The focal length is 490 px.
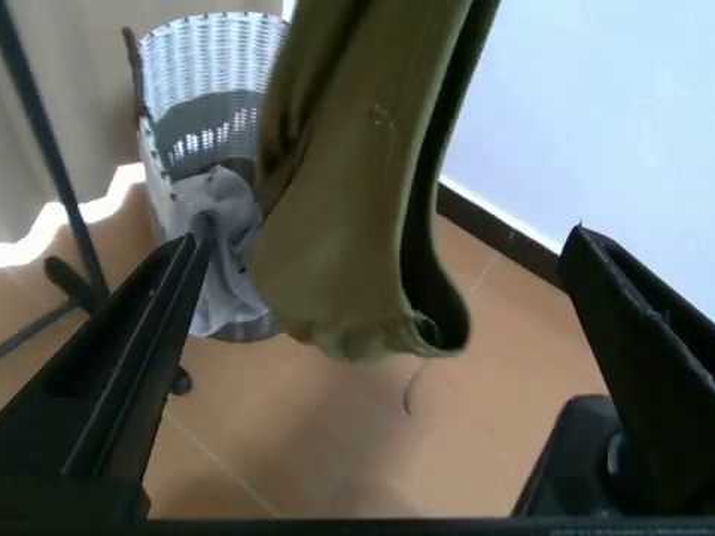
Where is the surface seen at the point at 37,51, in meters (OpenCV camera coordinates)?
(-0.510, -0.346, 0.760)

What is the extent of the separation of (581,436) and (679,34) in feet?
2.53

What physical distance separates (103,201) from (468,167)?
2.807 ft

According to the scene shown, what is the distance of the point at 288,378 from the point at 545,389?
1.740ft

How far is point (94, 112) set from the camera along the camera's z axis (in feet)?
3.01

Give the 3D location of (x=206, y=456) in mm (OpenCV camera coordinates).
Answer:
(-248, 306, 791)

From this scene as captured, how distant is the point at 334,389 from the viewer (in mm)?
905

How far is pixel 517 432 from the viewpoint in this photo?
947 millimetres

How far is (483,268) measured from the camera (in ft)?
3.83

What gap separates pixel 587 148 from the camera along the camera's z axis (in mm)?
1027

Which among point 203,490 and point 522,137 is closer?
point 203,490

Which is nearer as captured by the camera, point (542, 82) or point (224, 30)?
point (224, 30)

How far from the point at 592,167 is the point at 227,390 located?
2.834 feet

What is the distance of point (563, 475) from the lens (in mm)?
382

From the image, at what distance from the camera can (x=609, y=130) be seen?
0.98 metres

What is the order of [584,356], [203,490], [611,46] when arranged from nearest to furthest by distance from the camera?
1. [203,490]
2. [611,46]
3. [584,356]

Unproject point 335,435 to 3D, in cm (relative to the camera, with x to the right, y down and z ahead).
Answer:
(-4.0, 29.2, 85.8)

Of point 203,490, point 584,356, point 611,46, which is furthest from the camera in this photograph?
point 584,356

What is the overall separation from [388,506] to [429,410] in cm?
19.2

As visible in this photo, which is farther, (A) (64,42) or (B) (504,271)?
(B) (504,271)

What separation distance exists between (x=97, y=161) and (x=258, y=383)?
1.843 feet

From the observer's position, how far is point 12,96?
773mm

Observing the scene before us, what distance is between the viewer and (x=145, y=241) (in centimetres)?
100.8
